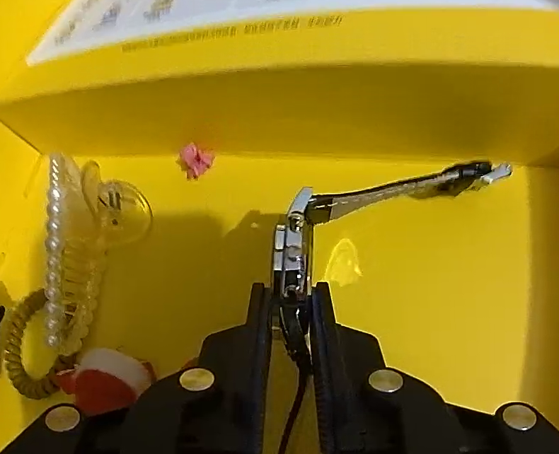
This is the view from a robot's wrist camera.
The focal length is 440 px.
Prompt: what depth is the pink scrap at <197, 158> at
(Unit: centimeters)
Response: 19.0cm

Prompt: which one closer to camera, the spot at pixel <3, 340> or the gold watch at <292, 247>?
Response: The gold watch at <292, 247>

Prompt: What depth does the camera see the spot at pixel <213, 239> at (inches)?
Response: 7.1in

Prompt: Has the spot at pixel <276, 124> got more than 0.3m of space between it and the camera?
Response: No

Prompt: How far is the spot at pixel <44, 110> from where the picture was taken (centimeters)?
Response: 19.8cm

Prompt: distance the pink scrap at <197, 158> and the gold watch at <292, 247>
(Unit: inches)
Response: 3.2in

